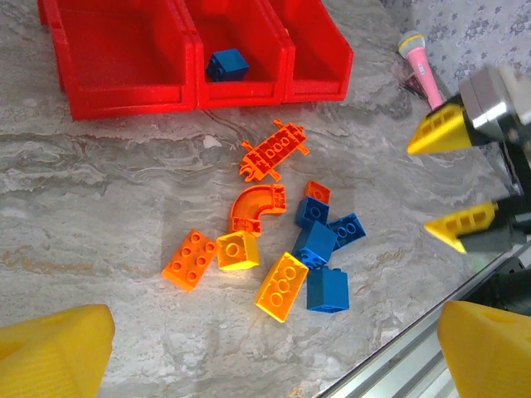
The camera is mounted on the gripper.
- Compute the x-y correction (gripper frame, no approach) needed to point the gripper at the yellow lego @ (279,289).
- right: 6 mm / down: 146 mm
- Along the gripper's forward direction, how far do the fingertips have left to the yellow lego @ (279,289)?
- 181 mm
